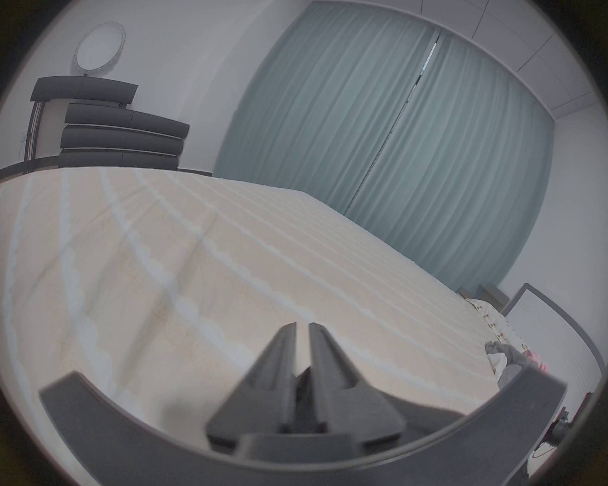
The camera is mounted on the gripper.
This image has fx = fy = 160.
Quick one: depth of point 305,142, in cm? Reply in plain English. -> Point 305,142 appears at a camera distance of 133.8cm.
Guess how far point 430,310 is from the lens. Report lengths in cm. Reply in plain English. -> Seen from the camera, point 430,310 lies at a depth of 34.9cm.
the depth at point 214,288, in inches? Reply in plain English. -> The distance from the camera to point 214,288 is 5.5in.
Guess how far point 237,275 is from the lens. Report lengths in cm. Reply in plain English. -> In camera coordinates, point 237,275 has a depth of 16.8cm.
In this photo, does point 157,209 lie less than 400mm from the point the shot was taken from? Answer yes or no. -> yes
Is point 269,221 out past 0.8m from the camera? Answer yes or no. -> no
